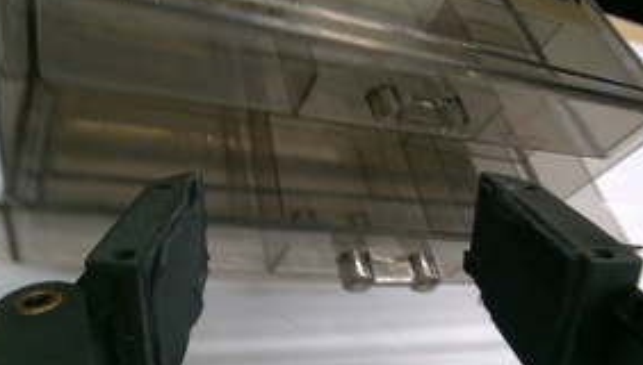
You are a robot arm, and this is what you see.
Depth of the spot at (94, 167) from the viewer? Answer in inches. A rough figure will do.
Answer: Roughly 6 in.
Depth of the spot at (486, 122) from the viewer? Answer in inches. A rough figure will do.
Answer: Roughly 7 in.
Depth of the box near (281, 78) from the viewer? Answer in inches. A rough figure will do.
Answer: Roughly 6 in.
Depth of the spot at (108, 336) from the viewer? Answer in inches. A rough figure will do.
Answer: Roughly 3 in.
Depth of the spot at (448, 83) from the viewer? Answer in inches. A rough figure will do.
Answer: Roughly 6 in.
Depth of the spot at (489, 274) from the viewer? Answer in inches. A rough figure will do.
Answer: Roughly 4 in.
